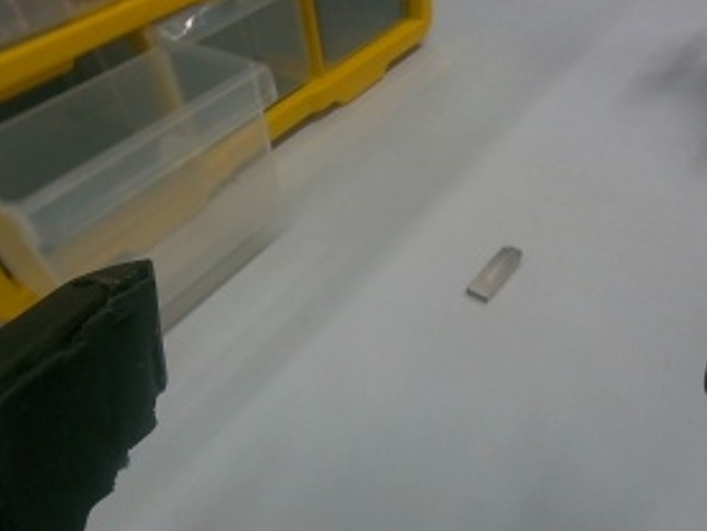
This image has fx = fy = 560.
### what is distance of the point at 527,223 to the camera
30.4 centimeters

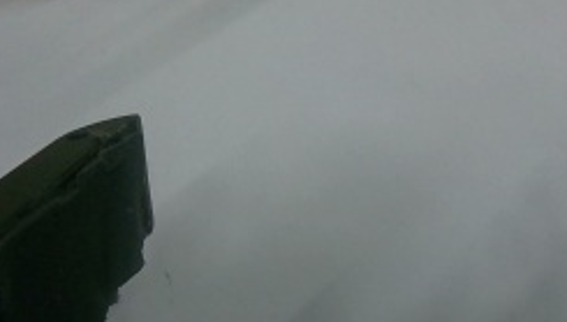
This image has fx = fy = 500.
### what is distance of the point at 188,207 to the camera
15.3 centimeters

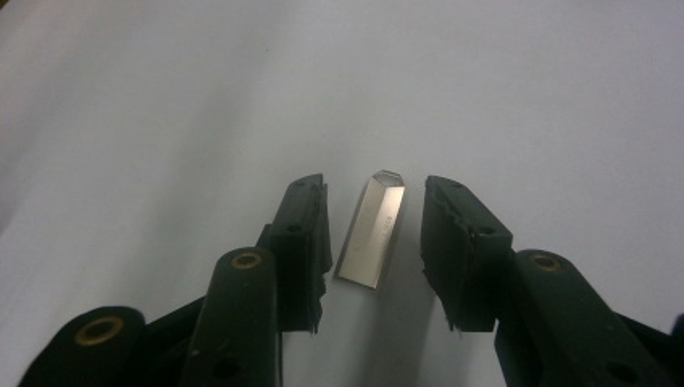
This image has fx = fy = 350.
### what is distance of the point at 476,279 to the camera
7.1 centimeters

